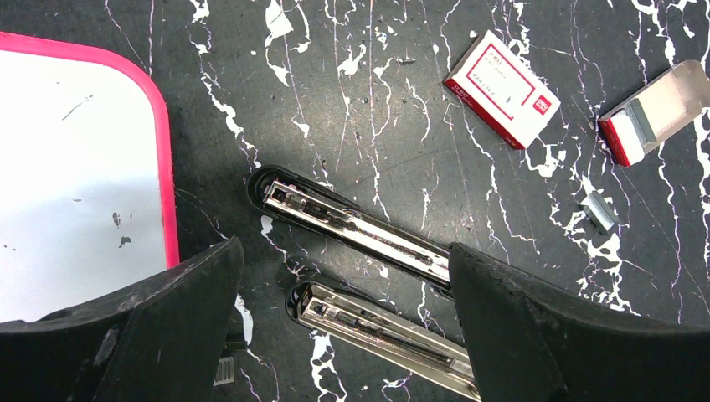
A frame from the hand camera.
Of the surface at [213, 177] and the surface at [673, 87], the one sitting further away is the surface at [673, 87].
The depth of the surface at [475, 152] is 24 centimetres.
The shut red staple box at [501, 88] is at a depth of 22 centimetres.
From the look of it, the surface at [97, 202] is 14 centimetres from the camera.
Of the surface at [335, 255] and the surface at [73, 208], the one farther from the camera is the surface at [335, 255].
The camera sees the surface at [640, 140] at a depth of 25 centimetres.
